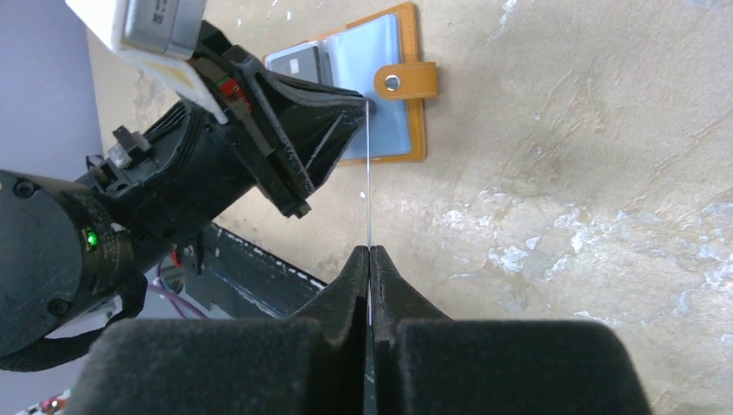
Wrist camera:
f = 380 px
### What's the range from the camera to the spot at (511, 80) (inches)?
About 8.6in

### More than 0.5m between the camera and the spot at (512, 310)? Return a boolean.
False

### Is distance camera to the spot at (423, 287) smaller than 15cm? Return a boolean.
False

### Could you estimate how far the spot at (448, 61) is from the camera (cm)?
About 23.9cm

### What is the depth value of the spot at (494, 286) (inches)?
About 10.0in

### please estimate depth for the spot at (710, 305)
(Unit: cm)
About 18.4cm

